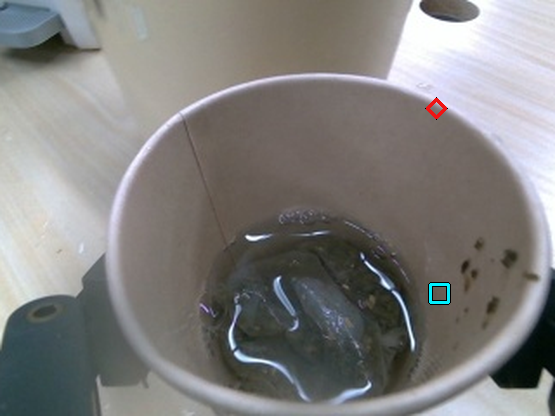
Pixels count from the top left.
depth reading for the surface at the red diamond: 8.6 cm.
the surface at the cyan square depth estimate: 9.8 cm.
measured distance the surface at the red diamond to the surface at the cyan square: 4.7 cm.
